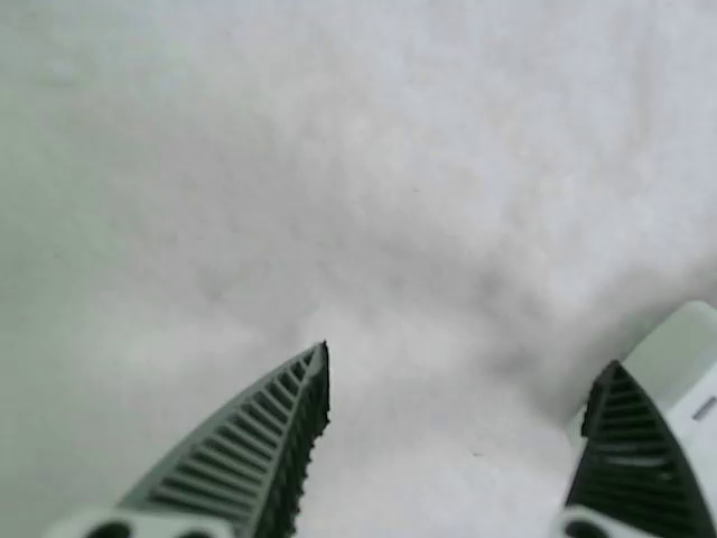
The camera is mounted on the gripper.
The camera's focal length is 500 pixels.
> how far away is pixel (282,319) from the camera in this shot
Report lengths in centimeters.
About 13cm.
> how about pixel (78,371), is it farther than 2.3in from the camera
yes
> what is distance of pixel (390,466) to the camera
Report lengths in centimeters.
It's about 15cm away.
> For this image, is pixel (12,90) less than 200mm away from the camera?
yes
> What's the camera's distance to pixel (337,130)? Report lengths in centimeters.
Estimated at 11cm.
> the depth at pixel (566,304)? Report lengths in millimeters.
Roughly 127mm.
